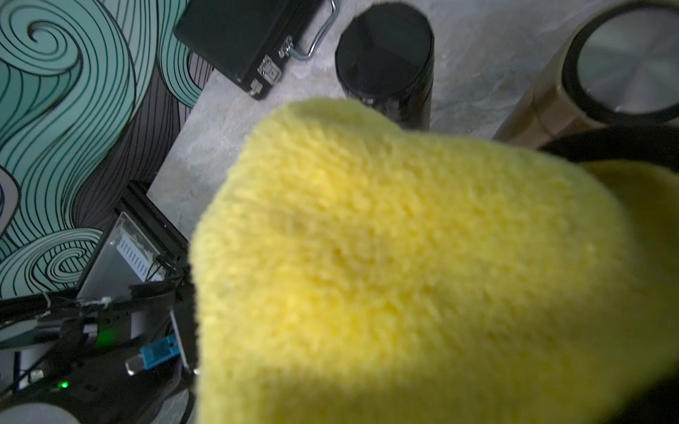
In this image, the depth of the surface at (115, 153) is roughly 48.6 cm.
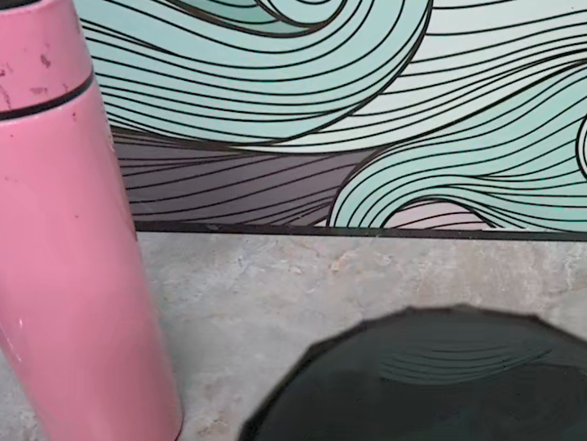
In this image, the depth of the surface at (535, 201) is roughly 49.7 cm.
